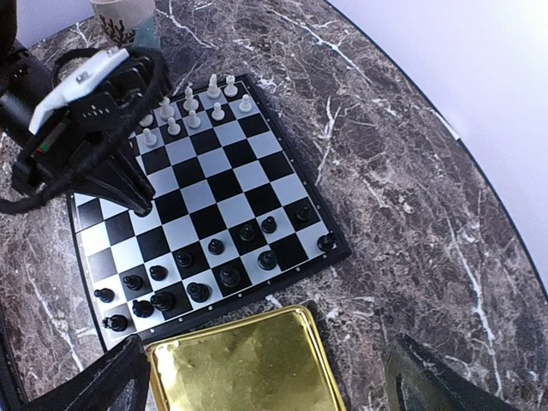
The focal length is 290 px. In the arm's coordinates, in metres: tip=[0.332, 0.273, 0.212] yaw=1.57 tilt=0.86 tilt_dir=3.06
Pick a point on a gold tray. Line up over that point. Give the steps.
Gold tray: pixel (263, 361)
Where the gripper would land: (249, 337)
Offset right in the picture ≈ 0.014 m
Offset up in the picture ≈ -0.025 m
Picture right, in the arm's axes = (cos(yaw), sin(yaw)) = (cos(1.57), sin(1.57)) = (0.001, 1.000)
Picture up, in the arm's axes = (-sin(yaw), cos(yaw)) = (-1.000, 0.001)
Move = offset right × picture right + offset up × picture up = 0.014 × (0.001, 1.000) + (-0.025) × (-1.000, 0.001) = (0.025, 0.014) m
New position = tip + move = (0.332, 0.273) + (0.025, 0.014) = (0.357, 0.287) m
Distance to move = √(0.025² + 0.014²) = 0.029 m
Lined up already (within 0.02 m)? 0.029 ≥ 0.02, so no
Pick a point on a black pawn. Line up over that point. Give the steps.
Black pawn: pixel (199, 291)
Where the gripper would land: (249, 337)
Offset right in the picture ≈ -0.048 m
Offset up in the picture ≈ 0.043 m
Picture right, in the arm's axes = (cos(yaw), sin(yaw)) = (cos(1.57), sin(1.57)) = (0.001, 1.000)
Picture up, in the arm's axes = (-sin(yaw), cos(yaw)) = (-1.000, 0.001)
Move = offset right × picture right + offset up × picture up = -0.048 × (0.001, 1.000) + 0.043 × (-1.000, 0.001) = (-0.043, -0.048) m
New position = tip + move = (0.332, 0.273) + (-0.043, -0.048) = (0.289, 0.225) m
Distance to move = √((-0.043)² + (-0.048)²) = 0.064 m
Lined up already (within 0.02 m)? 0.064 ≥ 0.02, so no
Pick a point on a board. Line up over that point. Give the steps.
Board: pixel (221, 175)
Where the gripper would land: (249, 337)
Offset right in the picture ≈ -0.034 m
Offset up in the picture ≈ 0.171 m
Picture right, in the arm's axes = (cos(yaw), sin(yaw)) = (cos(1.57), sin(1.57)) = (0.001, 1.000)
Picture up, in the arm's axes = (-sin(yaw), cos(yaw)) = (-1.000, 0.001)
Move = offset right × picture right + offset up × picture up = -0.034 × (0.001, 1.000) + 0.171 × (-1.000, 0.001) = (-0.171, -0.034) m
New position = tip + move = (0.332, 0.273) + (-0.171, -0.034) = (0.161, 0.239) m
Distance to move = √((-0.171)² + (-0.034)²) = 0.174 m
Lined up already (within 0.02 m)? 0.174 ≥ 0.02, so no
